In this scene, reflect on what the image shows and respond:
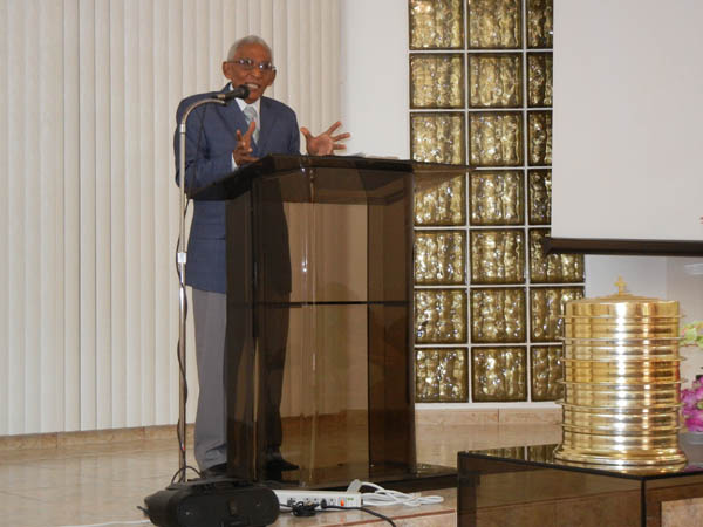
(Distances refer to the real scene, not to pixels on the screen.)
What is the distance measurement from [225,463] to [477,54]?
3.24 m

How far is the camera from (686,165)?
4988mm

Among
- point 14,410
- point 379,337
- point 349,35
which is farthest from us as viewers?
point 349,35

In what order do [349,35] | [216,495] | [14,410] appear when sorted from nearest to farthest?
[216,495] → [14,410] → [349,35]

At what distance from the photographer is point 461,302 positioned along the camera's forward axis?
216 inches

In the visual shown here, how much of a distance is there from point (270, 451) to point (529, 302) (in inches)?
124

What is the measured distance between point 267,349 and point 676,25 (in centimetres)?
340

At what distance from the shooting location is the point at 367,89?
5.44m

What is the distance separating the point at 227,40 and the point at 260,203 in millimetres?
2697

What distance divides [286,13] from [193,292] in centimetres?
264

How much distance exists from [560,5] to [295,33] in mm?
1419

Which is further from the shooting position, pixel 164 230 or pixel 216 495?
pixel 164 230

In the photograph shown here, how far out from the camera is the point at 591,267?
5.43m

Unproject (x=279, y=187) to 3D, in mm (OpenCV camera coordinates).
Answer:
(-195, -204, 2645)

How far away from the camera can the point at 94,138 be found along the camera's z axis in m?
4.86

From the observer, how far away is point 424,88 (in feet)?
17.9

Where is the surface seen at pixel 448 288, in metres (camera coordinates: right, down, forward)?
(0.54, 0.14, 5.48)

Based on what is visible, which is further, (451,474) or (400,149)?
(400,149)

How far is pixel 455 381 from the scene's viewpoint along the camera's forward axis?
5.44 metres

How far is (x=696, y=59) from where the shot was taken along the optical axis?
504 centimetres

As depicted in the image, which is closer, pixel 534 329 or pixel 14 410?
pixel 14 410

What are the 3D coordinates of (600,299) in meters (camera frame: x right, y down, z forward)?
(0.41, 0.06, 1.60)

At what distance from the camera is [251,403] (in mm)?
2697
